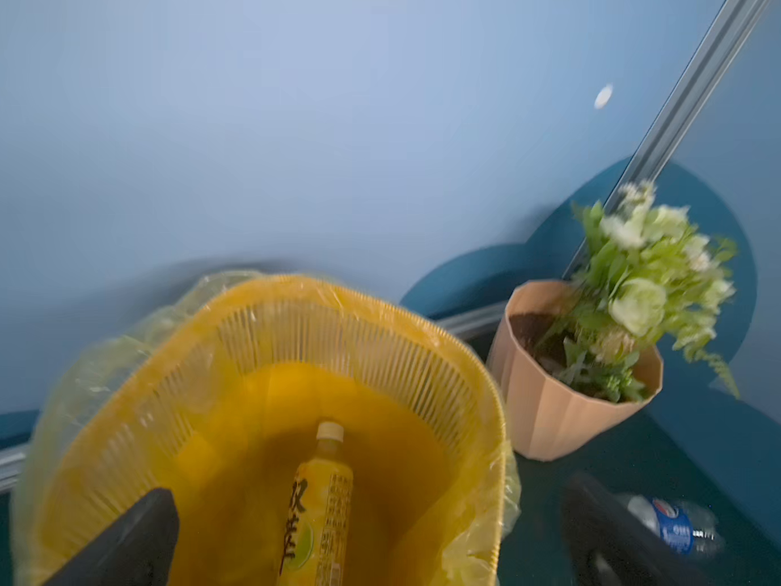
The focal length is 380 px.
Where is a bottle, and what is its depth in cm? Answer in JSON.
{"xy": [319, 506], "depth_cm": 32.6}
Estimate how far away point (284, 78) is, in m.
0.296
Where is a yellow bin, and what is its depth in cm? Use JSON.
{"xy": [224, 381], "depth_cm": 31.0}
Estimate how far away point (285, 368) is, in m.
0.346
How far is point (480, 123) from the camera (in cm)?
40.9
